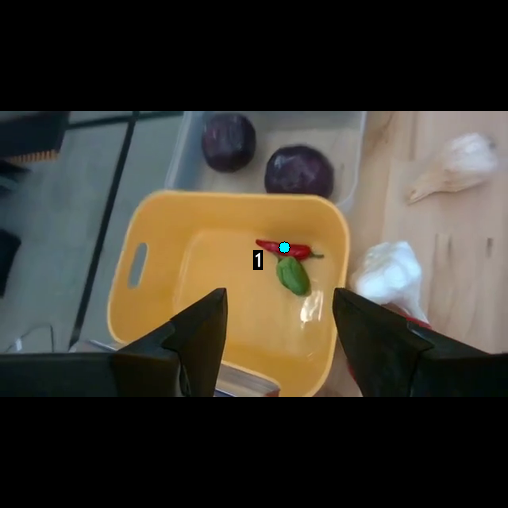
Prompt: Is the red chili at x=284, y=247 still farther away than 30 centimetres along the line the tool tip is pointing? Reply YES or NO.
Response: NO

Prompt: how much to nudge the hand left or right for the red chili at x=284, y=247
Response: right: 1.7 centimetres

